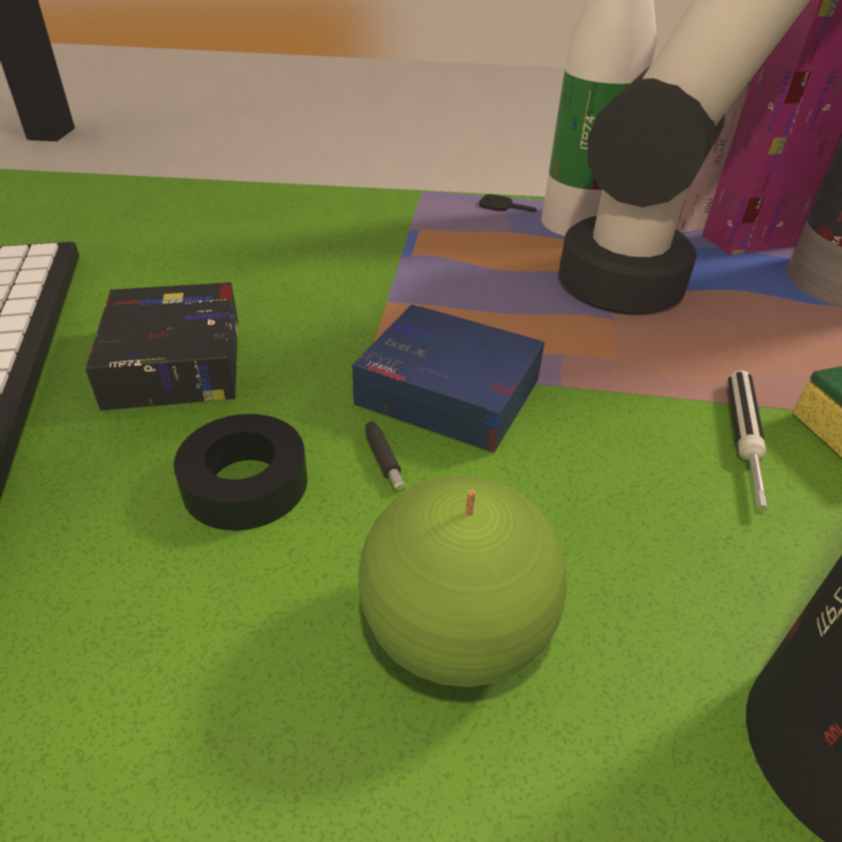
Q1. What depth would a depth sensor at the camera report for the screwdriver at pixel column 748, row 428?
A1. Roughly 35.2 cm.

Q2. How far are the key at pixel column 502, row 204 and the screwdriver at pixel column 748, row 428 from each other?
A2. Roughly 31.6 cm.

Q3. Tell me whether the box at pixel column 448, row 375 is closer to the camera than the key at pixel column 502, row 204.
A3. Yes.

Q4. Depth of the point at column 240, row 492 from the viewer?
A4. Roughly 29.9 cm.

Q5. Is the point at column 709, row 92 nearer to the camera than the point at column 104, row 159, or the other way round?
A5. The point at column 709, row 92.

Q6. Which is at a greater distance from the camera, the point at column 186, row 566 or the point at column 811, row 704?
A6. The point at column 186, row 566.

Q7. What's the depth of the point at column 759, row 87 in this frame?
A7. Roughly 47.5 cm.

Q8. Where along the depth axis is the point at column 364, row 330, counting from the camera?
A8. Roughly 43.5 cm.

